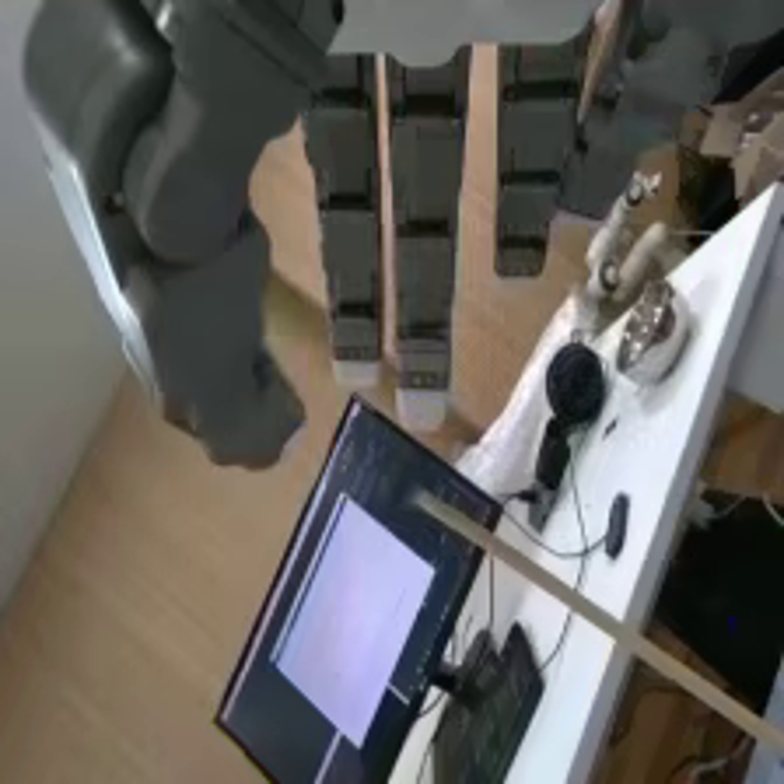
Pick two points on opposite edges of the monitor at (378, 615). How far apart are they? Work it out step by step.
Real span ≈ 33.1 cm
Opposite edges: (277, 572), (447, 645)
Span in the image = √((447 - 277)² + (645 - 572)²) = 185 px
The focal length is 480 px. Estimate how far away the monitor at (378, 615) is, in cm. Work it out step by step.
Depth = focal length · real span / span in the image = 480 · 33.1 / 185 = 85.9 cm
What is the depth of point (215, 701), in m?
2.428
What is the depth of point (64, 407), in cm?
230.9
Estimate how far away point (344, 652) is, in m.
0.862
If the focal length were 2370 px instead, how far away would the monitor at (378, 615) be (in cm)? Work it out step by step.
Depth = focal length · real span / span in the image = 2370 · 33.1 / 185 = 424.0 cm
